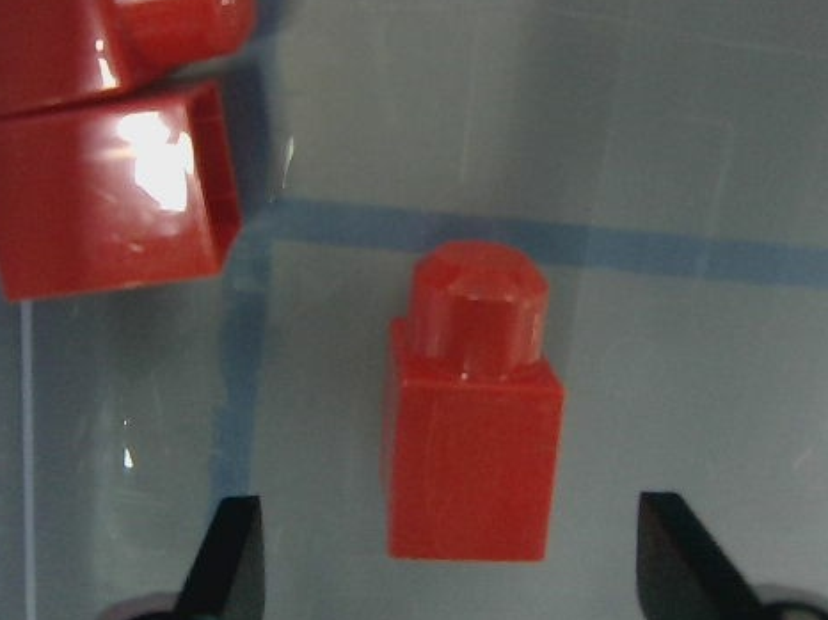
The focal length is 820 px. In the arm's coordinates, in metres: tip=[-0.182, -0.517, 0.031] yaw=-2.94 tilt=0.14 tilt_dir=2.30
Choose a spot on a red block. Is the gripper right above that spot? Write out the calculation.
Red block: at (471, 416)
Spot straight below the gripper: (447, 529)
Error right in the image ≈ 0.003 m
Error up in the image ≈ 0.026 m
Image right, in the arm's axes = (cos(yaw), sin(yaw)) = (cos(-2.94), sin(-2.94)) = (-0.980, -0.200)
Image up, in the arm's axes = (-sin(yaw), cos(yaw)) = (0.200, -0.980)
Move = error right × image right + error up × image up = 0.003 × (-0.980, -0.200) + 0.026 × (0.200, -0.980) = (0.002, -0.026) m
New position = tip + move = (-0.182, -0.517) + (0.002, -0.026) = (-0.180, -0.543) m
Distance to move = √(0.002² + (-0.026)²) = 0.026 m
Lined up (within 0.02 m)? 0.026 ≥ 0.02, so no
